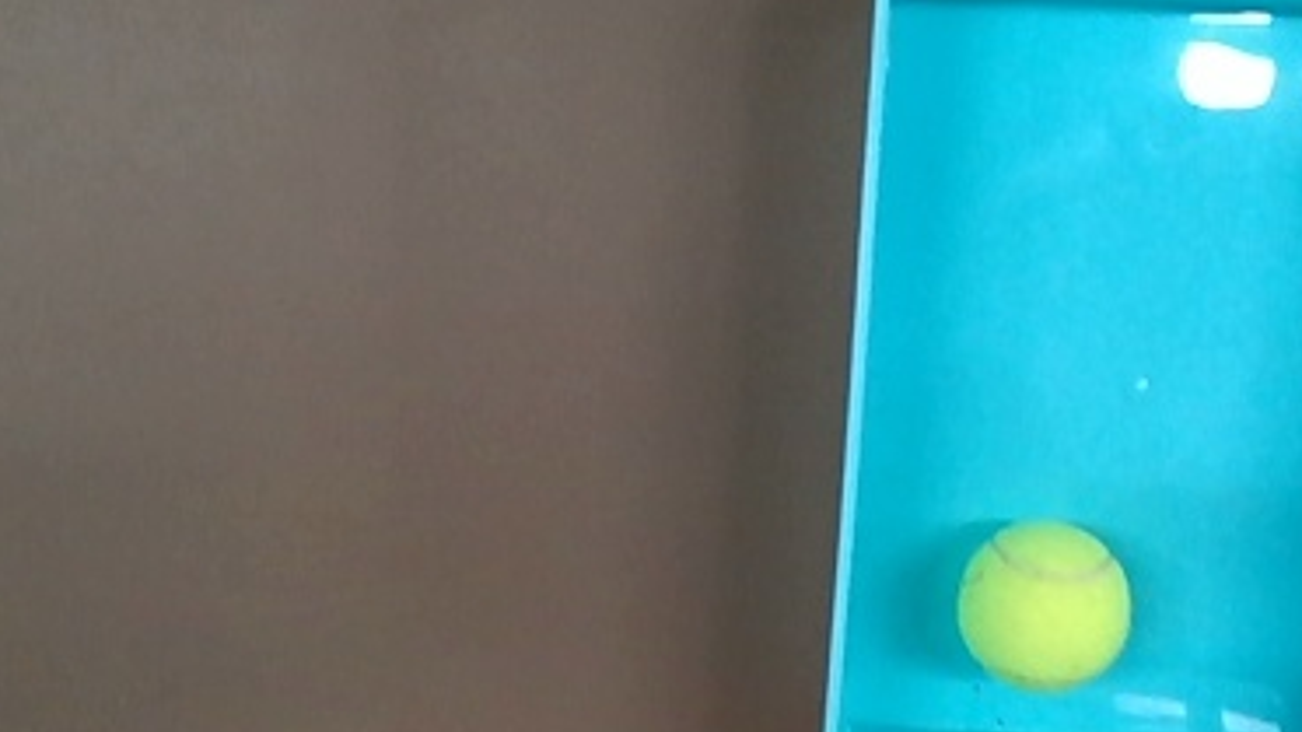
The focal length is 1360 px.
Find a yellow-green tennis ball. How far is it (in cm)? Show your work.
Position in the image: (1041, 590)
Edge pixels: (960, 607), (1128, 607)
Span in pixels = 1128 - 960 = 168 px
Actual span: about 6.2 cm
Distance = focal length * actual span / span in pixels = 1360 * 6.2 / 168 = 50.2 cm
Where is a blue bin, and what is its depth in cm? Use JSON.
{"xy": [1244, 197], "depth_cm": 52.2}
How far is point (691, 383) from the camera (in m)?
0.55
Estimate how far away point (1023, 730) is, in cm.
57.3
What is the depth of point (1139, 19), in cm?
51.1
